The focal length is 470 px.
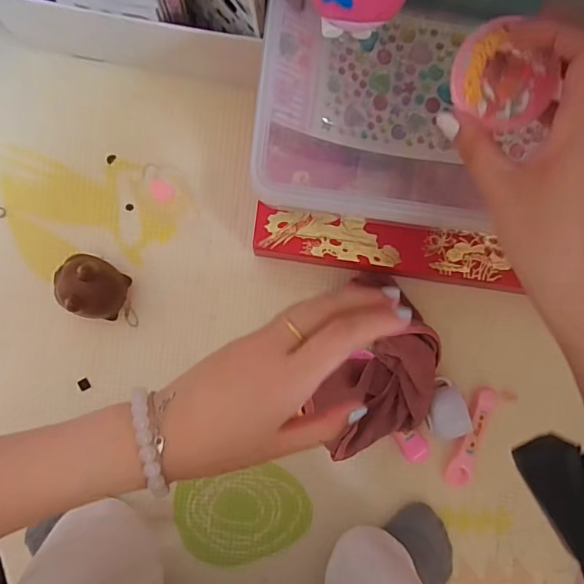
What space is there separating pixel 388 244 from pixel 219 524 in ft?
1.041

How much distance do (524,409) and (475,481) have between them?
3.42 inches

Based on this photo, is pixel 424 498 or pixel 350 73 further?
pixel 424 498

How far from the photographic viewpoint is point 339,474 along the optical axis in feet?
1.527

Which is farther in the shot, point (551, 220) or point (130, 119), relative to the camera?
point (130, 119)

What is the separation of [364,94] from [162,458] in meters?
0.290

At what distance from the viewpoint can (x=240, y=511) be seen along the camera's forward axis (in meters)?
0.451

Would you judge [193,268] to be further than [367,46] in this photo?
Yes

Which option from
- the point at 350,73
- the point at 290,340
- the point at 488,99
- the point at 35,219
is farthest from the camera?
the point at 35,219

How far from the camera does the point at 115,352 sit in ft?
1.462

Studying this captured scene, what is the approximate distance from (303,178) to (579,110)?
200 mm

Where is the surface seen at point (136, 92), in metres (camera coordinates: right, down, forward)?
(-0.138, -0.174, 0.437)

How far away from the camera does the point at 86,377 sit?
17.46 inches

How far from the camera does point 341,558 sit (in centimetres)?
39.4

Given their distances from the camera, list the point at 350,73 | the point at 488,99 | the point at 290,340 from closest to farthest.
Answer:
the point at 290,340
the point at 488,99
the point at 350,73

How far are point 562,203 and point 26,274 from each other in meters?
0.422

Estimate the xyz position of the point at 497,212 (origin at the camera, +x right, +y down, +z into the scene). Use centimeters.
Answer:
(11.2, -4.2, 26.0)

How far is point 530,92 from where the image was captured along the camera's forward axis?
0.261 m

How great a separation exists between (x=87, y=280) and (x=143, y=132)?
0.480ft

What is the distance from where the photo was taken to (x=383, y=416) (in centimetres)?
42.4

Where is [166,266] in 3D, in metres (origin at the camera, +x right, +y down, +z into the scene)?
(-0.120, -0.021, 0.451)

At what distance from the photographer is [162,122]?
441mm

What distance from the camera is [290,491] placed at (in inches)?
17.84
